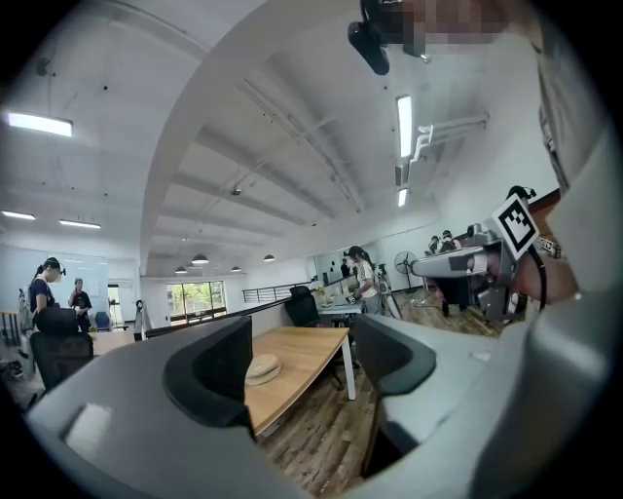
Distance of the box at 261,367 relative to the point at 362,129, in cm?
346.1 cm
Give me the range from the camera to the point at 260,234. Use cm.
691.1 cm
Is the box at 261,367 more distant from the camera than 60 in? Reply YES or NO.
NO
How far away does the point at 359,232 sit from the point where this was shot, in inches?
236.0 in
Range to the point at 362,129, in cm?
219.1 cm
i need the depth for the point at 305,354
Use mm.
847 mm
